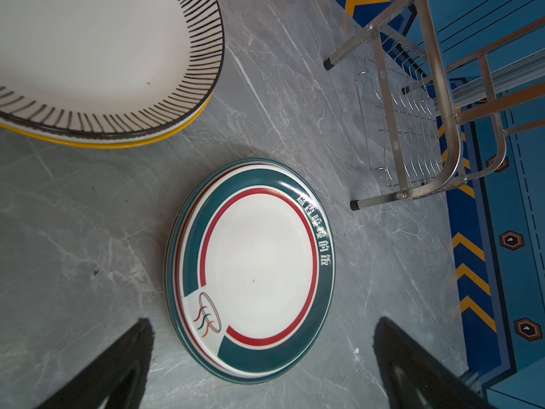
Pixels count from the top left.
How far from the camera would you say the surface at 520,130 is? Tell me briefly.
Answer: 17.2 in from the camera.
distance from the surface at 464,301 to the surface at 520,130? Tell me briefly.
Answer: 17.8 in or so.
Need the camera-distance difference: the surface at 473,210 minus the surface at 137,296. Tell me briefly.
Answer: About 19.5 in.
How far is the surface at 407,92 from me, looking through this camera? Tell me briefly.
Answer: 23.1 in from the camera.
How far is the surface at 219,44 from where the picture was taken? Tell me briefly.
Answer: Approximately 7.6 in.
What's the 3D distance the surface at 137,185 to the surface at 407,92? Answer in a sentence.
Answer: They're about 25.8 in apart.
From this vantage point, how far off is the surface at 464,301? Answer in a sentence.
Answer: I'd estimate 26.1 in.
